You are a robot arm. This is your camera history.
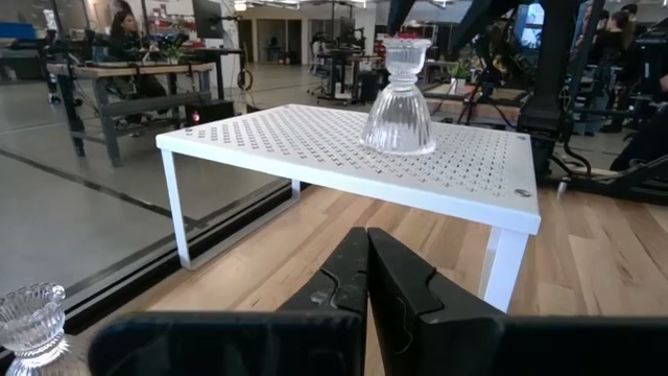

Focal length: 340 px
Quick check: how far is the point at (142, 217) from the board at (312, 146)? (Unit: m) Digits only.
2.204

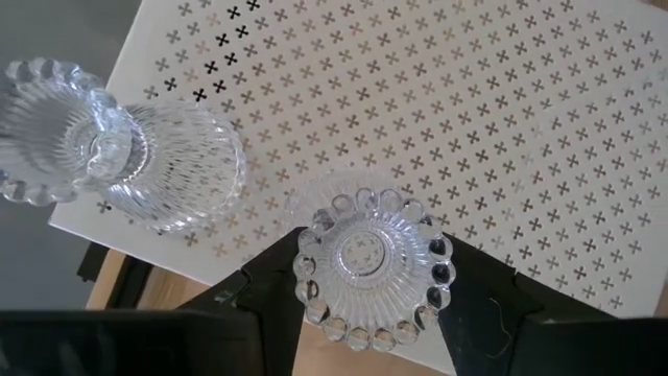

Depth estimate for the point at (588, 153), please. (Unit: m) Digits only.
0.163

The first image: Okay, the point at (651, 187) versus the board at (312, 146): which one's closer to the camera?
board at (312, 146)

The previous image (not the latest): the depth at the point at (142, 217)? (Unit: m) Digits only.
2.135

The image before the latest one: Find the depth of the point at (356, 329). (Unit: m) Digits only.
0.036

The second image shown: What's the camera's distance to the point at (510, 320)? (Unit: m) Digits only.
0.061

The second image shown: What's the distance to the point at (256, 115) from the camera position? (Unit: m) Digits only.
0.153

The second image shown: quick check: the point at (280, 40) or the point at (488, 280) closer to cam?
point at (488, 280)

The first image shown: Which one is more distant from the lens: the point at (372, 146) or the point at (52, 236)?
point at (52, 236)

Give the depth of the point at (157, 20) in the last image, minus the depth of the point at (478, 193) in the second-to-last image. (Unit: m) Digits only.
-0.078

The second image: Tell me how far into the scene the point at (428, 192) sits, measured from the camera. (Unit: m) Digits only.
0.159

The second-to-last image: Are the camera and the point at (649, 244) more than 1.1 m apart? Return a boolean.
False

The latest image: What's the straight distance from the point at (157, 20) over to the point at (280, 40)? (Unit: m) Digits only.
0.055

